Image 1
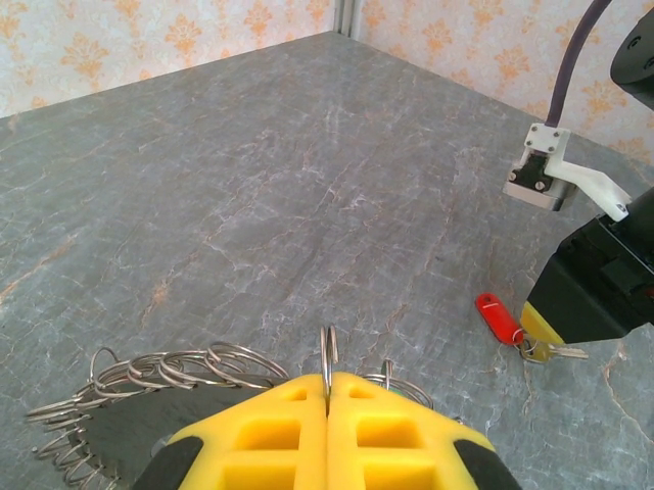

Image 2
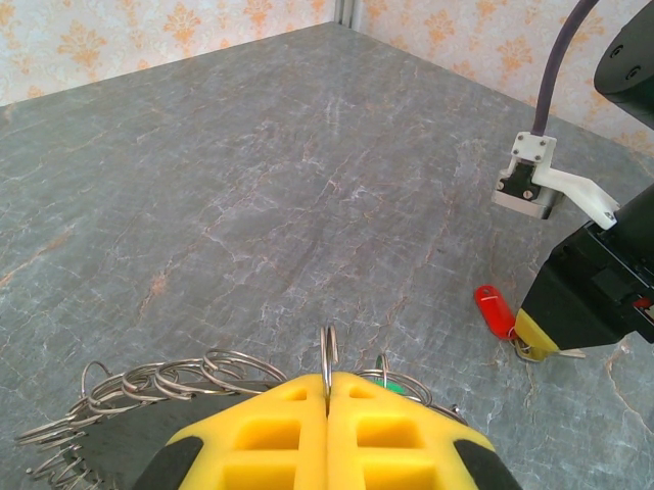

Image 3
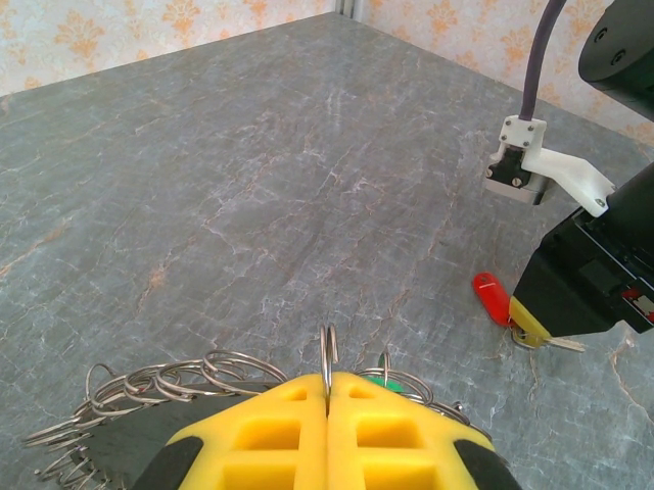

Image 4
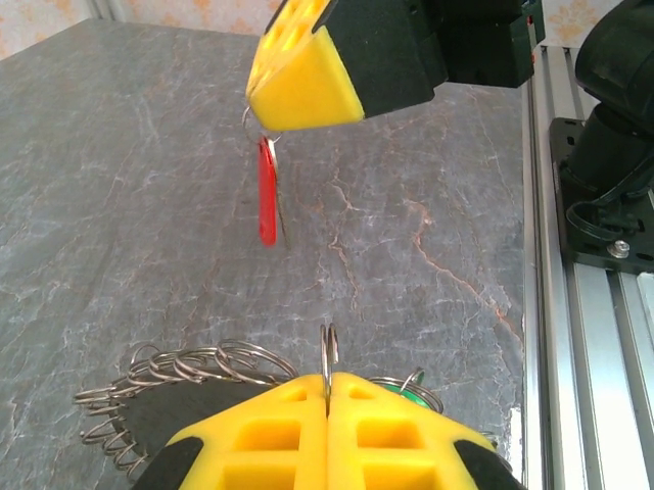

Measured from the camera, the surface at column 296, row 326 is 0.265 m away.
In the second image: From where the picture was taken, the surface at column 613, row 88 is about 0.185 m away.
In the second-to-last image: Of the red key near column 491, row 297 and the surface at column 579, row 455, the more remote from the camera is the red key near column 491, row 297.
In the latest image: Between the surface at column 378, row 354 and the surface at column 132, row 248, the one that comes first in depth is the surface at column 378, row 354.
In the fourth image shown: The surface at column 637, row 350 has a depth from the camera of 0.249 m.
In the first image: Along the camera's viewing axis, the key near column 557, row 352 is 0.302 m out.
